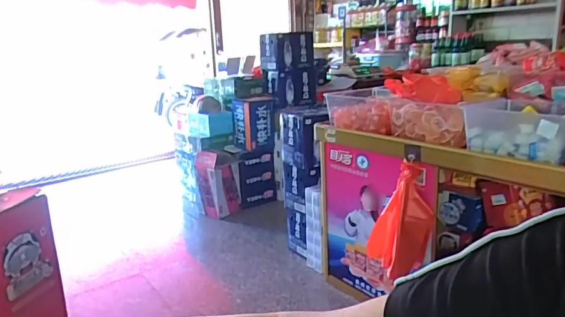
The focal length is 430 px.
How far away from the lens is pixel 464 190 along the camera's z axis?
2.21m

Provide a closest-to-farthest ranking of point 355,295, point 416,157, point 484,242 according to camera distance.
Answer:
point 484,242 → point 416,157 → point 355,295

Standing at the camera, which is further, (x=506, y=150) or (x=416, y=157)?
(x=416, y=157)

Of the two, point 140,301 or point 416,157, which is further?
point 140,301

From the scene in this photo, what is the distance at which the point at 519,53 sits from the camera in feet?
6.54

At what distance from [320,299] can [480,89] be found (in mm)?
1135

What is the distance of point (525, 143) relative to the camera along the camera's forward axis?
1.25m

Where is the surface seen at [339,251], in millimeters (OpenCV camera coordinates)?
(263, 429, 1969)

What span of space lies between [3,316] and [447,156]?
1243 millimetres

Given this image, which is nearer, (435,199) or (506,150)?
(506,150)

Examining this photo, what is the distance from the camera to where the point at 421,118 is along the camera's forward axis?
1.56 meters

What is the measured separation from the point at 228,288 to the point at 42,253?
1.53m

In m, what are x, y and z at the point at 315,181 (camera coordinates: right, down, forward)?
(0.167, 0.115, 2.171)

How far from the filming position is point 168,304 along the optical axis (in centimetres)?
191.2

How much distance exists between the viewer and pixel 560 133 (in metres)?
1.19

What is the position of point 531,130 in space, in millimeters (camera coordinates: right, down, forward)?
(708, -79, 1208)

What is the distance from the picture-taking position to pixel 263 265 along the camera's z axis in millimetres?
2284

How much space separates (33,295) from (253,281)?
1646 mm

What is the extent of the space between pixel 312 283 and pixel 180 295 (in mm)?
611

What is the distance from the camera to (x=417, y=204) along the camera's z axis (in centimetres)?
150.5

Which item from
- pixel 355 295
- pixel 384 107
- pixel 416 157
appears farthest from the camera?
pixel 355 295

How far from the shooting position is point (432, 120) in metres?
1.48

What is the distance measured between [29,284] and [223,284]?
157.5 centimetres
